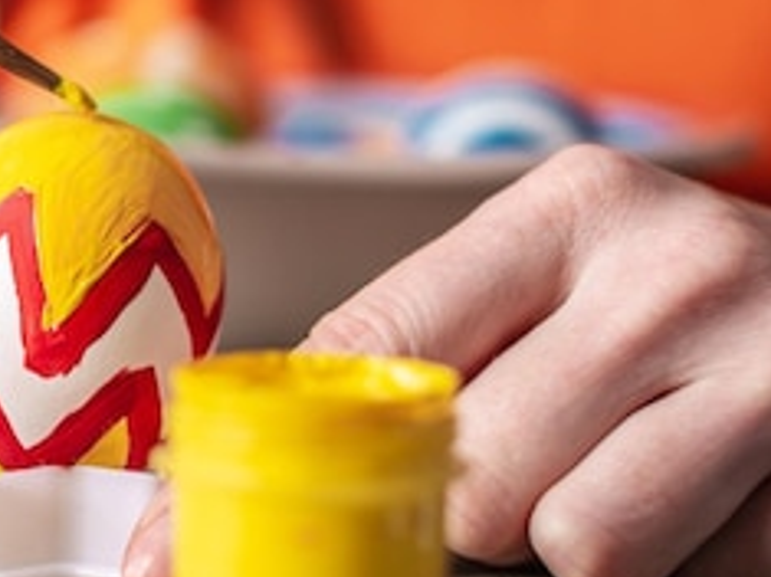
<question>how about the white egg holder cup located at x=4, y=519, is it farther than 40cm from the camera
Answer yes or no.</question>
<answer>Yes.</answer>
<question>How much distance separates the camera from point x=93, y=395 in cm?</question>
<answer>51cm or so.</answer>
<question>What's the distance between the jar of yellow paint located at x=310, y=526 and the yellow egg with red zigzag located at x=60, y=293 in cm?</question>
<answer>~8cm</answer>
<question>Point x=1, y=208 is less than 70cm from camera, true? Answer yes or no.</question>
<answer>Yes.</answer>
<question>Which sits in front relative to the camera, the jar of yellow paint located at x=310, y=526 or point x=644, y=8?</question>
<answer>The jar of yellow paint located at x=310, y=526, I think.</answer>
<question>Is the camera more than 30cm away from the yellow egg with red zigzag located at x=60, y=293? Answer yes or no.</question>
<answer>Yes.</answer>
